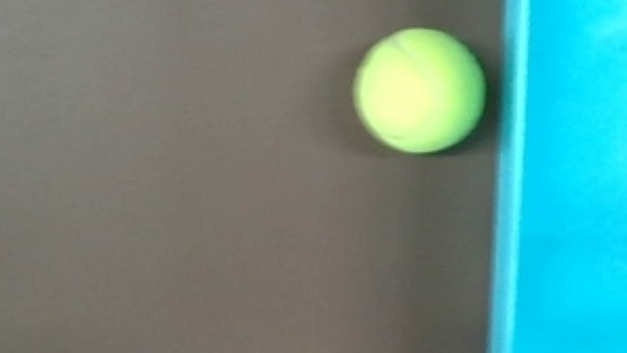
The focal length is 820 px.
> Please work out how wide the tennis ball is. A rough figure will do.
~7 cm
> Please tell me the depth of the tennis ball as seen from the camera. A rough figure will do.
~42 cm
